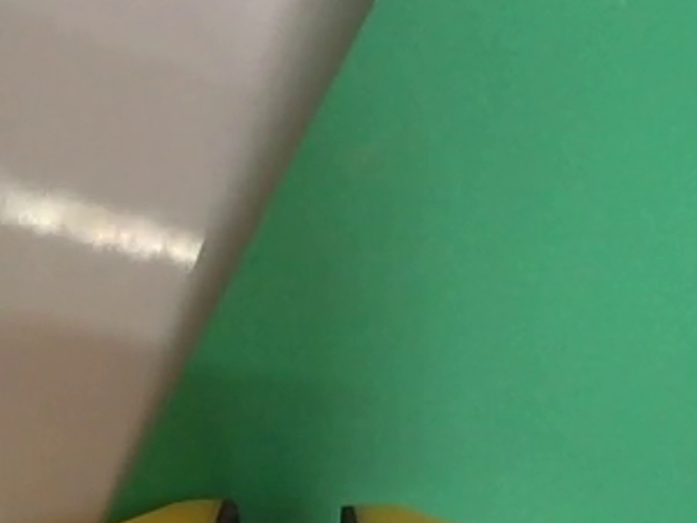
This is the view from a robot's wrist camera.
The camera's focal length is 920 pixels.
Query: Tell me the distance from the camera to the spot at pixel 355,1. In cm, please. Tell me briefly.
Result: It's roughly 9.2 cm from the lens.
Query: For the log: distance between the spot at pixel 45,260 and the spot at pixel 619,313? In cm, please. Tell me briefly.
Result: 7.3 cm
Query: What distance separates the spot at pixel 45,260 from the camera? In cm, please. Tell me briefly.
Result: I'd say 8.0 cm.
Query: What's the distance to the spot at pixel 343,5 from the camera position? In cm, please. Tell me briefly.
Result: Around 9.2 cm.
Query: What depth would a depth sensor at the camera report for the spot at pixel 494,40? In cm, please. Tell me briefly.
Result: Approximately 10.0 cm.
